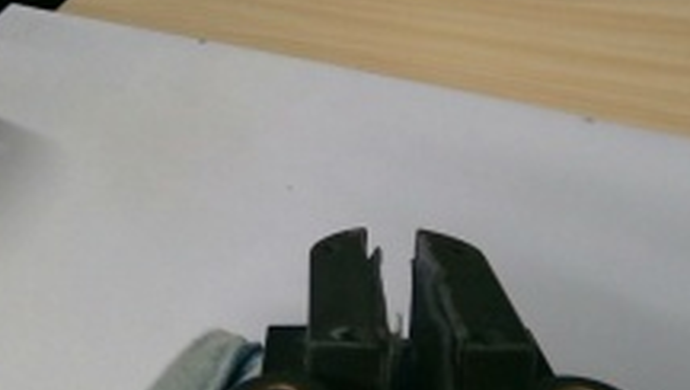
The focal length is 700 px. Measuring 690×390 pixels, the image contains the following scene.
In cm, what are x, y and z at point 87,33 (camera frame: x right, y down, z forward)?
(-15.0, -9.4, 40.6)

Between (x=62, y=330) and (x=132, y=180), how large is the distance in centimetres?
7.3

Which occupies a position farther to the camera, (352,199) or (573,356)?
(352,199)

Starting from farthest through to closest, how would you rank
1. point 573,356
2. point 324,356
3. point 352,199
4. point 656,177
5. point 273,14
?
point 273,14 → point 352,199 → point 656,177 → point 573,356 → point 324,356

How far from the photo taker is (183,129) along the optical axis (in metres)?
0.312

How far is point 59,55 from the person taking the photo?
15.84 inches

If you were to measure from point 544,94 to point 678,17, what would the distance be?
0.060 metres

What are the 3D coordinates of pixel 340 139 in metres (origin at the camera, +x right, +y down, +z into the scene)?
(-0.002, -0.021, 0.271)

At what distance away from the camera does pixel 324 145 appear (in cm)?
27.2

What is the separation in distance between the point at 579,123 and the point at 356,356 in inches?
7.07

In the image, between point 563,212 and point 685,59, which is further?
point 685,59

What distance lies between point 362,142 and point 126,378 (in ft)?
0.397

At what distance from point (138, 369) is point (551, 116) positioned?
0.166 metres

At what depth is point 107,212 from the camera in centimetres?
29.5

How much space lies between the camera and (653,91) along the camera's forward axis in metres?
0.259

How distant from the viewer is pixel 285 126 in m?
0.288

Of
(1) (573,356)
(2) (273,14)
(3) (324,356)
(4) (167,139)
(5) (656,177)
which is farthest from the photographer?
(2) (273,14)

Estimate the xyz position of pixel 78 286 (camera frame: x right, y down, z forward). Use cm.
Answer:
(-10.7, 3.6, 27.2)

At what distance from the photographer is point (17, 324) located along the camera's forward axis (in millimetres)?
271

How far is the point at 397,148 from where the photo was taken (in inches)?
10.08

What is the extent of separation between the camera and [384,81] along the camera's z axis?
0.283 meters

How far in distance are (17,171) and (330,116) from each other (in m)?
0.169
